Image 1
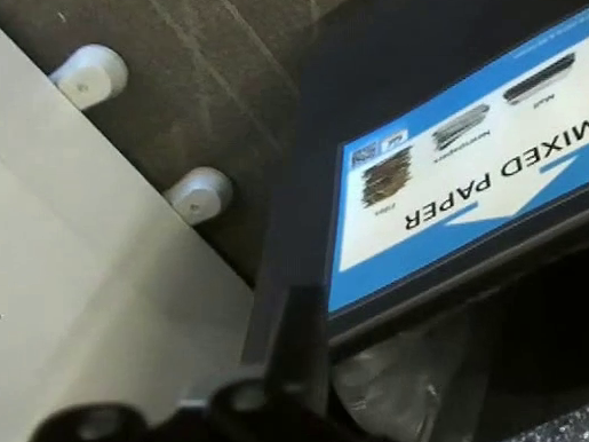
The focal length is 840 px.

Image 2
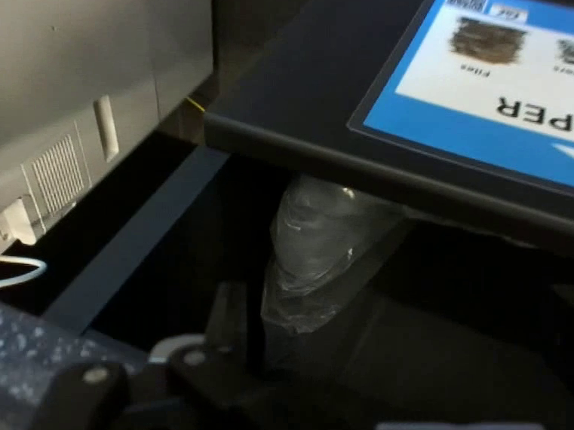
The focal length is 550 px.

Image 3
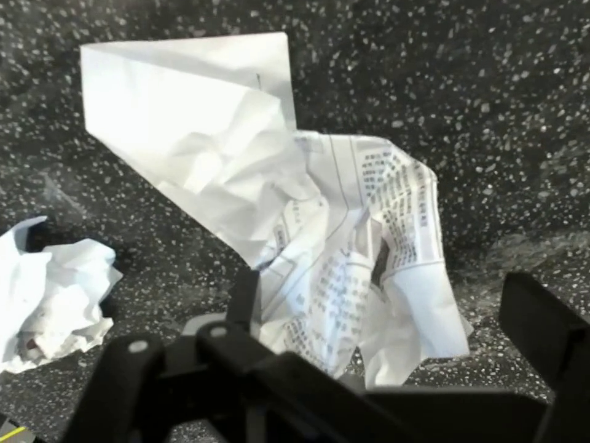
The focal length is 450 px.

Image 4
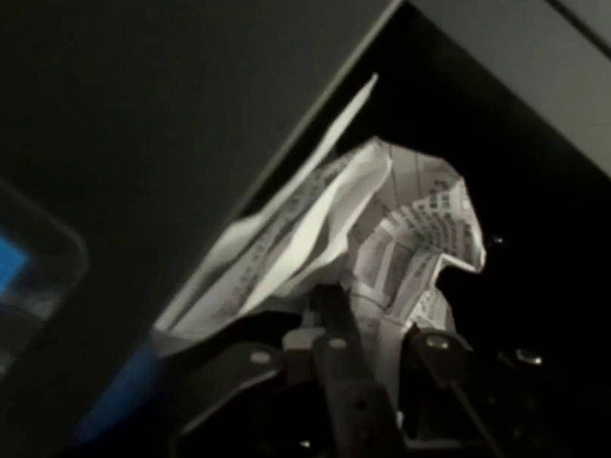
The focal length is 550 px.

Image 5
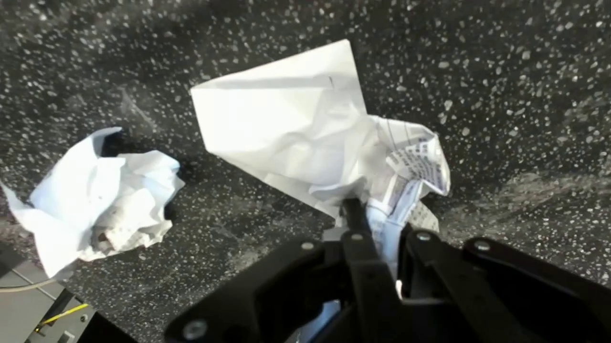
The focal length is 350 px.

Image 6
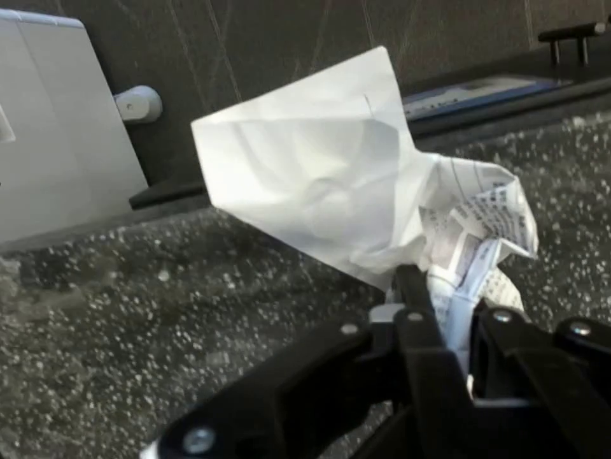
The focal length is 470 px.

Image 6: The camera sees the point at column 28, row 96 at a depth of 0.822 meters.
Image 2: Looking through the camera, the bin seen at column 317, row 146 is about 0.286 meters away.
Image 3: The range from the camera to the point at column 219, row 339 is 0.111 meters.
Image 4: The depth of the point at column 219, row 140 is 0.084 meters.
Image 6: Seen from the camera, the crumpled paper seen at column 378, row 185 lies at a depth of 0.151 meters.
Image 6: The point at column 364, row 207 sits 0.153 meters from the camera.
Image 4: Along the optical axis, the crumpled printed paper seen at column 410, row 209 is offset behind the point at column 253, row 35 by 0.072 meters.
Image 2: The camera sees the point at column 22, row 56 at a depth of 0.654 meters.
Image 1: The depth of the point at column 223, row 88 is 1.232 meters.
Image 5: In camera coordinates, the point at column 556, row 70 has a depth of 0.141 meters.
